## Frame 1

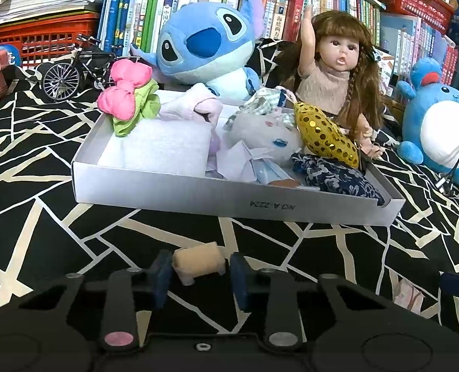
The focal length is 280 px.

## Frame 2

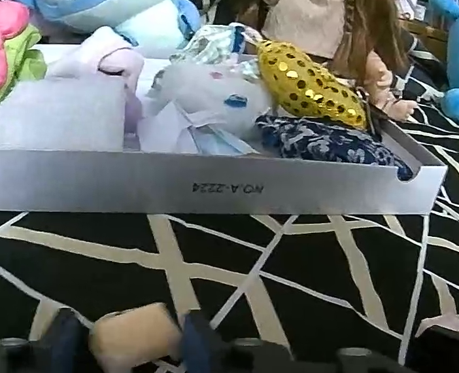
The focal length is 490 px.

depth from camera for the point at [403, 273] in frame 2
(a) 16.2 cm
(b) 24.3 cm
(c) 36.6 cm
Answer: b
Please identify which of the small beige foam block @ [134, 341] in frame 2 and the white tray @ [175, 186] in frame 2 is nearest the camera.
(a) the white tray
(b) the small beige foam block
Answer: b
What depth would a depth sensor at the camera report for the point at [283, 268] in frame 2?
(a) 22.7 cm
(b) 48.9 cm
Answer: a
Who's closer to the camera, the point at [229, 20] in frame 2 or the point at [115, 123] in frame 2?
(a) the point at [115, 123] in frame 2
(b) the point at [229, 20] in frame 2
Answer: a
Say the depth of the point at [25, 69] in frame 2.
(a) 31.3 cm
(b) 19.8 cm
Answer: a
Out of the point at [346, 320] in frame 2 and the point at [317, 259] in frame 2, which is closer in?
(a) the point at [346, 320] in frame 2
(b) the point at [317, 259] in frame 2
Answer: a
